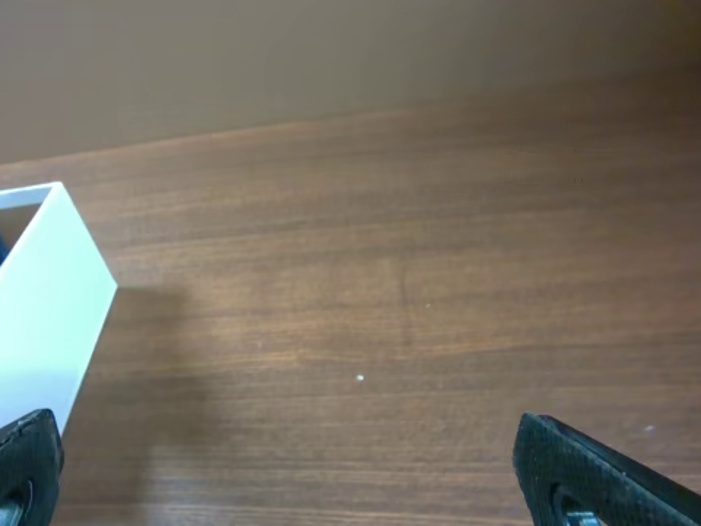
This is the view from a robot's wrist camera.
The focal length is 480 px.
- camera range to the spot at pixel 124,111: 0.568m.
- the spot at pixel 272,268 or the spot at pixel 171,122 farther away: The spot at pixel 171,122.
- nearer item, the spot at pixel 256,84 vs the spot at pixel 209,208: The spot at pixel 209,208.
